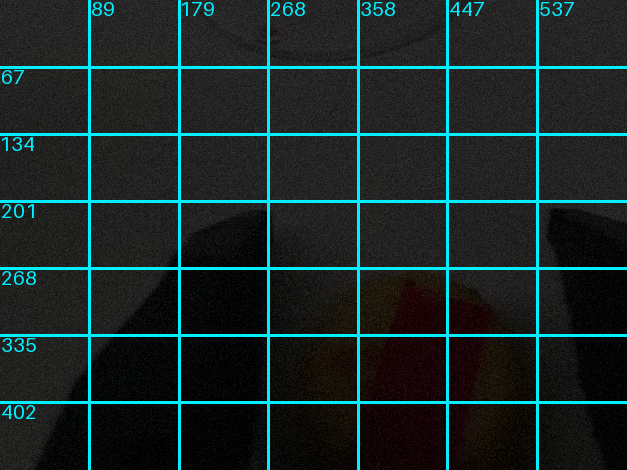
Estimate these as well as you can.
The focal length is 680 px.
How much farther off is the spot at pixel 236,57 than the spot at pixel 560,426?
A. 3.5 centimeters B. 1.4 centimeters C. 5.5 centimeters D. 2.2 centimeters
C.
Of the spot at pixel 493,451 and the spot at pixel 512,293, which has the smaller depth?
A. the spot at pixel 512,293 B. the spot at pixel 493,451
B.
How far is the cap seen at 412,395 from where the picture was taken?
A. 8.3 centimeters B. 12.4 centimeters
A.
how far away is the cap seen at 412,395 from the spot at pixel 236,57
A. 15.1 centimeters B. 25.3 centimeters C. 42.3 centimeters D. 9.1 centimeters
D.
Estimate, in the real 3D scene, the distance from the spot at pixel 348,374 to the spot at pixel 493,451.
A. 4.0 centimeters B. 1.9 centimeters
B.
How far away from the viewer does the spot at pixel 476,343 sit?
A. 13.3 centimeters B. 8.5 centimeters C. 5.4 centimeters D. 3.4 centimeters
B.
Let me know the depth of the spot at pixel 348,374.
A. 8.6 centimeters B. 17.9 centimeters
A.
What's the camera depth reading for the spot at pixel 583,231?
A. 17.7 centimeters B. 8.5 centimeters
B.
